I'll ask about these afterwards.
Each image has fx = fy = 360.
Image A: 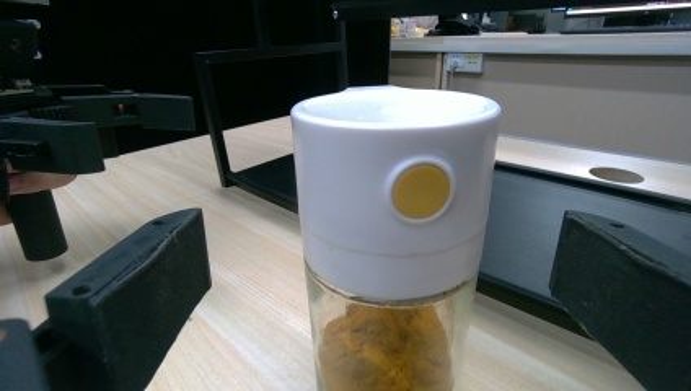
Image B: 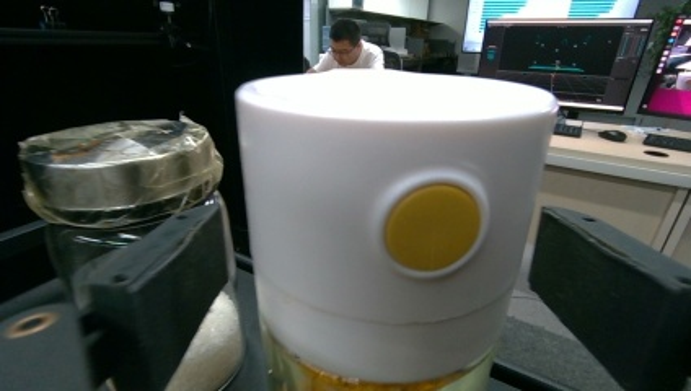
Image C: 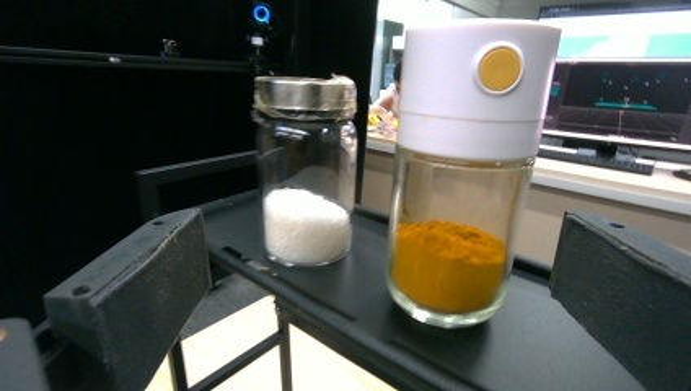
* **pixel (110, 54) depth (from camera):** 1062 millimeters
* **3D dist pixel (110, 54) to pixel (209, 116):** 367 millimeters
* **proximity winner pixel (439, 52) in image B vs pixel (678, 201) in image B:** pixel (678, 201) in image B
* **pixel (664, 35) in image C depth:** 1523 millimeters
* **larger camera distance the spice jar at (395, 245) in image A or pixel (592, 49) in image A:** pixel (592, 49) in image A
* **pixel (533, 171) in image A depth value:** 397 millimeters
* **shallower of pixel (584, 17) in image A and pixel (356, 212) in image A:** pixel (356, 212) in image A
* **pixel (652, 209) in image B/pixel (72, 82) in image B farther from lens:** pixel (652, 209) in image B
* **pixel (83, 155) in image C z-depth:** 1056 millimeters
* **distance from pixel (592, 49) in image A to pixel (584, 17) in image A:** 477 millimeters
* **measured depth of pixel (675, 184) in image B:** 1120 millimeters
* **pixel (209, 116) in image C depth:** 1349 millimeters
